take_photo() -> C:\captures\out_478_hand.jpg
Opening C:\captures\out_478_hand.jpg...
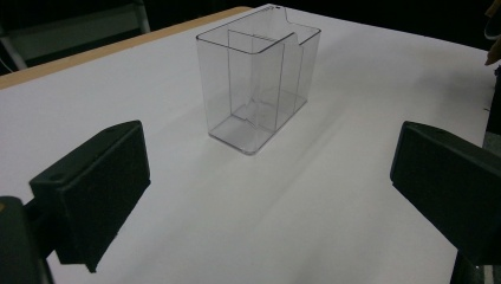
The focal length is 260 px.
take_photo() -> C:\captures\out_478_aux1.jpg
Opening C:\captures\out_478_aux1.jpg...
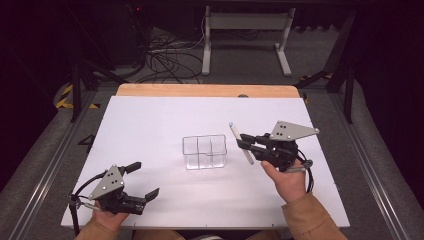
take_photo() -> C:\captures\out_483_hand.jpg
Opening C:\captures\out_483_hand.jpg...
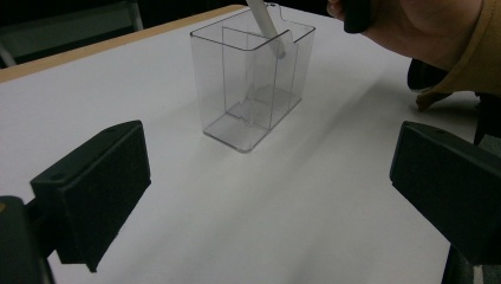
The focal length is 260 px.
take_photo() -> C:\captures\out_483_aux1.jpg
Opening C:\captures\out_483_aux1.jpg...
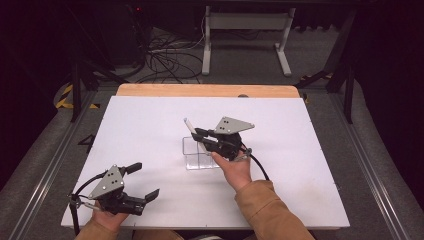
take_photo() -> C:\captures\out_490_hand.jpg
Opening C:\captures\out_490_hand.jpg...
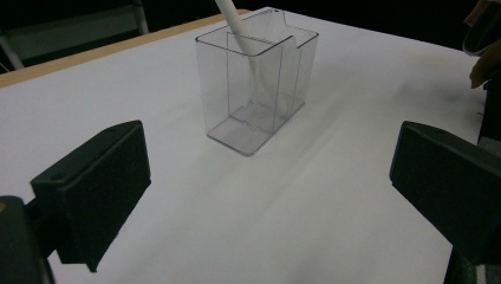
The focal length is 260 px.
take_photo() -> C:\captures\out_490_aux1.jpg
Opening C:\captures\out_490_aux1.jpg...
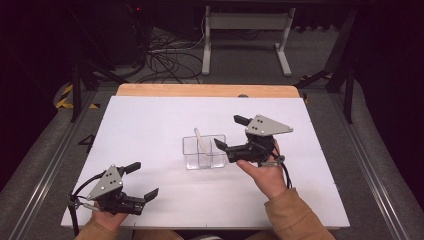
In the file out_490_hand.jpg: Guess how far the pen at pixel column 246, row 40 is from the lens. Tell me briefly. I'd say 239 mm.
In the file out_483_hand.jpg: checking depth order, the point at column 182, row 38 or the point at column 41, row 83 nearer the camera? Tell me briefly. The point at column 41, row 83, I think.
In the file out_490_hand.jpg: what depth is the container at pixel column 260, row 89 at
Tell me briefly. I'd estimate 217 mm.
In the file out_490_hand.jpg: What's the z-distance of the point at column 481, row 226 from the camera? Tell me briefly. 61 mm from the camera.
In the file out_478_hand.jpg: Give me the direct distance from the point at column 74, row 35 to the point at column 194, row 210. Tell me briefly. That's roughly 1813 mm.
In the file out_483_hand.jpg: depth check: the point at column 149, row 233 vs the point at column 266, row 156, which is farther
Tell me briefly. The point at column 266, row 156, by depth.
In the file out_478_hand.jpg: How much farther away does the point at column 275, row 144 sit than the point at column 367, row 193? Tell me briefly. 47 mm farther.
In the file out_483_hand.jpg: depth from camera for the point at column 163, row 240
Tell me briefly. Its depth is about 183 mm.
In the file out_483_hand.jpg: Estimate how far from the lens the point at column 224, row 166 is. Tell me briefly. Maybe 239 mm.
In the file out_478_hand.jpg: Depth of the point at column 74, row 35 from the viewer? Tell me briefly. It's about 1535 mm away.
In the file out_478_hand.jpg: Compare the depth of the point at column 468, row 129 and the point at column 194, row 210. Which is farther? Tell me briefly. The point at column 468, row 129, by depth.
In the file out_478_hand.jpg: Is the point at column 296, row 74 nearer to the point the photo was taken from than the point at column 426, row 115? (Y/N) Y
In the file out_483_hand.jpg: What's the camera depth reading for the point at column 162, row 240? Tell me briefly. About 183 mm from the camera.
